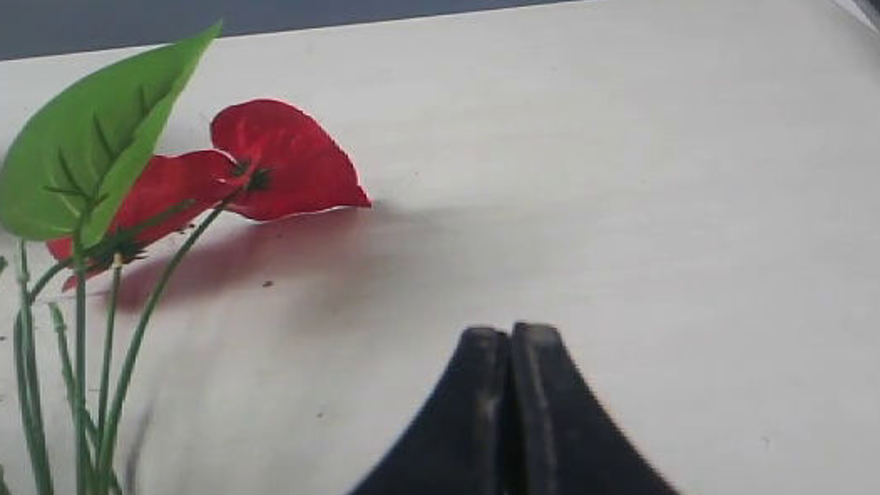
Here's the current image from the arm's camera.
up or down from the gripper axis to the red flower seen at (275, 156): Down.
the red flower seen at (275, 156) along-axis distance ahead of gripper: 0.274 meters.
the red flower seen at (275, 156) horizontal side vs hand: Left.
